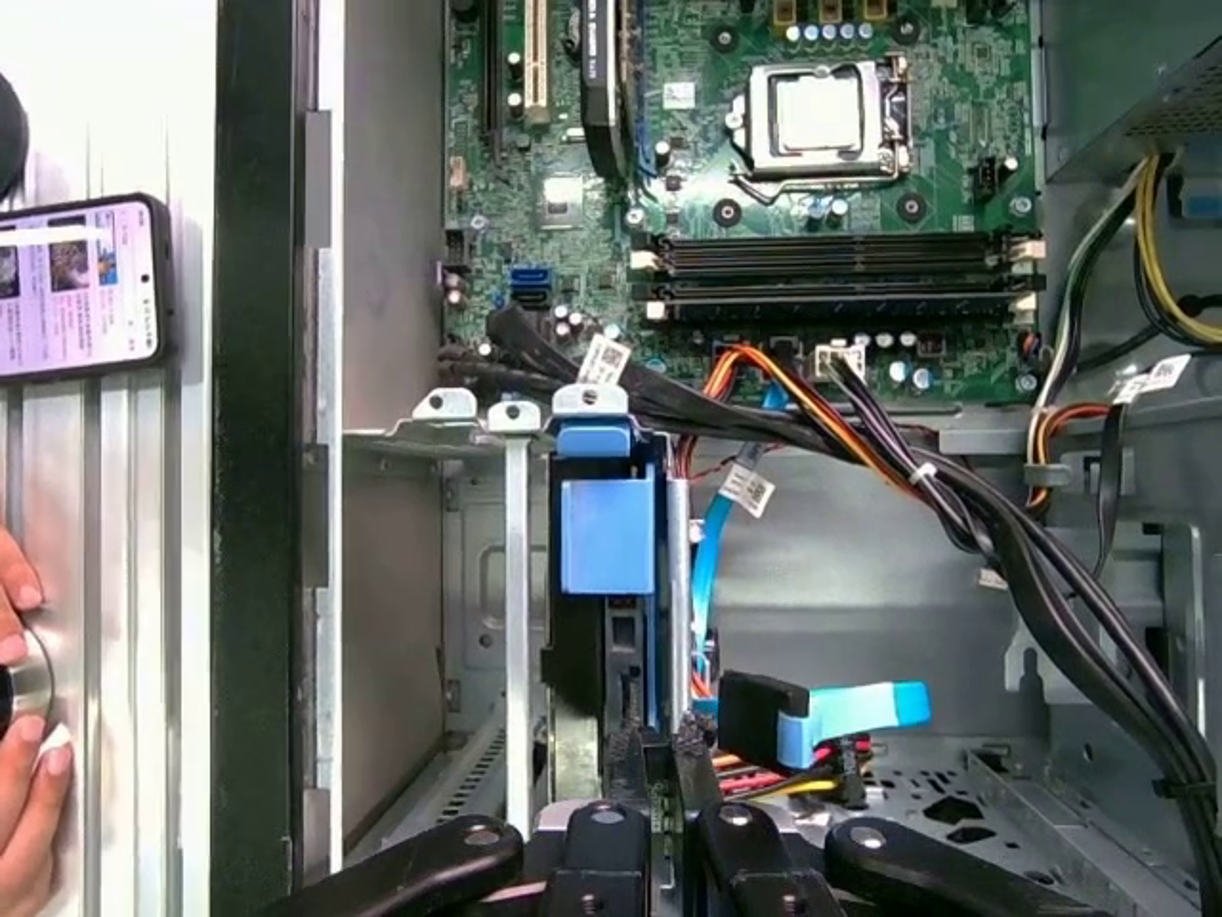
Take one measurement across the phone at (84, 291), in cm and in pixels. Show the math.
Real size ~ 7.8 cm
Endpoints: (80, 204), (88, 375)
Size in pixels = sqrt((88 - 80)**2 + (375 - 204)**2) = 171 px
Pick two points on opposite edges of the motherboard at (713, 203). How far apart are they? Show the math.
Real size ~ 24.2 cm
Endpoints: (447, 203), (1037, 203)
Size in pixels = 1037 - 447 = 590 px
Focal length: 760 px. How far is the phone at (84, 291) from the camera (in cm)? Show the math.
Distance from the camera = focal length * real size / size in pixels = 760 * 7.8 / 171 = 34.7 cm
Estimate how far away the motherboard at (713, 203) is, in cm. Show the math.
Distance from the camera = focal length * real size / size in pixels = 760 * 24.2 / 590 = 31.2 cm
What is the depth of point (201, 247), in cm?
35.0
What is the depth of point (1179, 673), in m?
0.284
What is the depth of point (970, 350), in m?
0.304
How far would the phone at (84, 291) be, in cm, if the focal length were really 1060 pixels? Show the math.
Distance from the camera = focal length * real size / size in pixels = 1060 * 7.8 / 171 = 48.4 cm
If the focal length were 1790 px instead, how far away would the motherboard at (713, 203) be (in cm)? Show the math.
Distance from the camera = focal length * real size / size in pixels = 1790 * 24.2 / 590 = 73.4 cm
